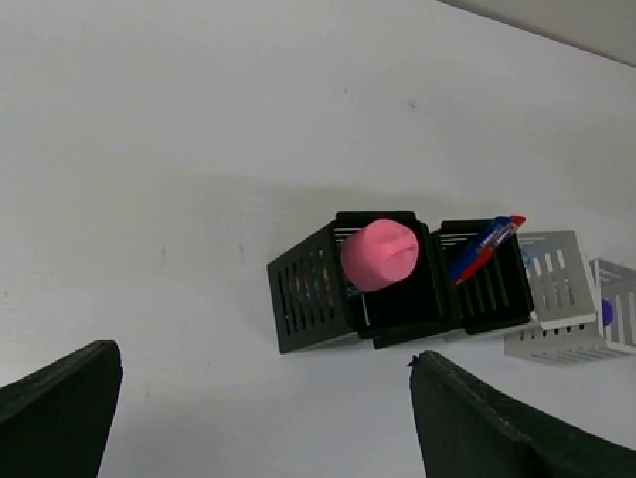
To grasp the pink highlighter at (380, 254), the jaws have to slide right.
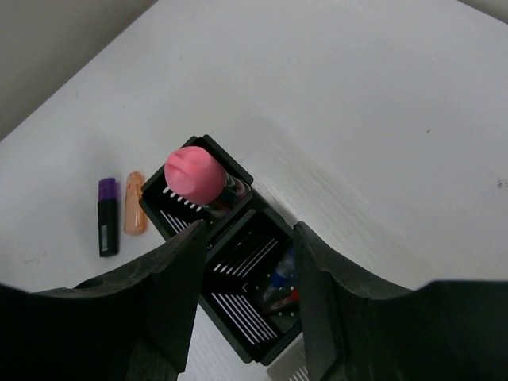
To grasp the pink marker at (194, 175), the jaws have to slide left.
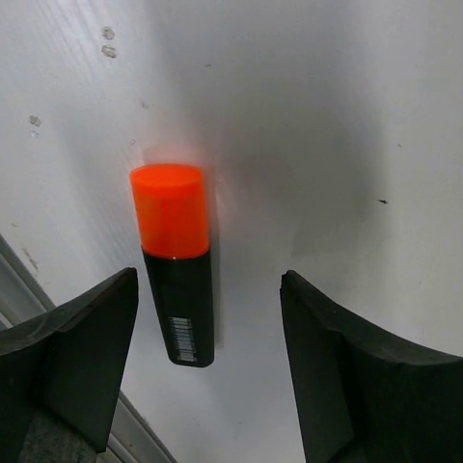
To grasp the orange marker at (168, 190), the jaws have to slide left.
